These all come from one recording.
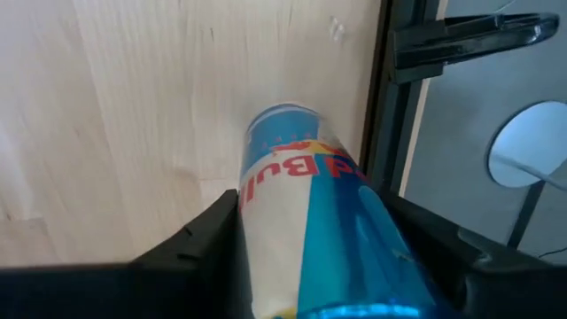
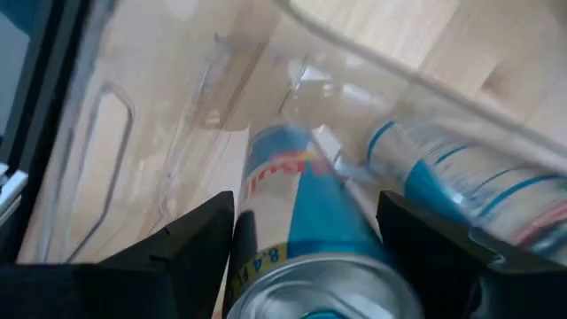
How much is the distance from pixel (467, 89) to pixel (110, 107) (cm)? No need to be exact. 24
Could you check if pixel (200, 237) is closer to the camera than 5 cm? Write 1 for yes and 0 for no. 0
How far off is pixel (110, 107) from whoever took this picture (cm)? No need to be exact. 19
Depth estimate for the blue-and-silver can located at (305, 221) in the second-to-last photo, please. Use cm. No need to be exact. 7
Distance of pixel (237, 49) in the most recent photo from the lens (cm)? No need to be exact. 18
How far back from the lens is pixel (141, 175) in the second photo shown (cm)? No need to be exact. 20
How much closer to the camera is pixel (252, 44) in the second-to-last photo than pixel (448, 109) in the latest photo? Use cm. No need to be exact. 5
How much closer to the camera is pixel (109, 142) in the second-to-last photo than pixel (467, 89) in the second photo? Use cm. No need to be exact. 3
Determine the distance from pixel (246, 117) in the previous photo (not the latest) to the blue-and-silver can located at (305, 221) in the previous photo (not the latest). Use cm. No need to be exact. 11
